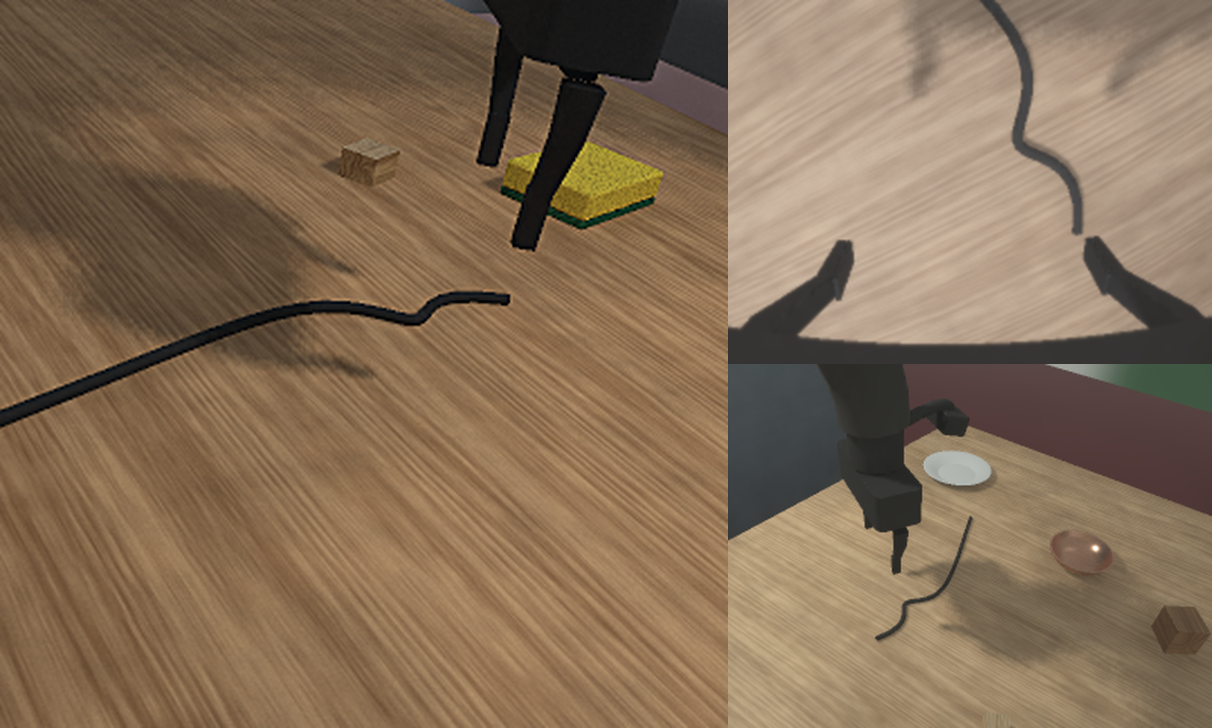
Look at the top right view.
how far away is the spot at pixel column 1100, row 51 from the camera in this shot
The camera is 9 in from the spot at pixel column 1100, row 51.
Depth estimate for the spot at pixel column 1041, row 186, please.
Somewhere near 10 in.
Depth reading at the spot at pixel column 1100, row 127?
About 10 in.
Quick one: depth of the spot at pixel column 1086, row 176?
Its depth is about 10 in.
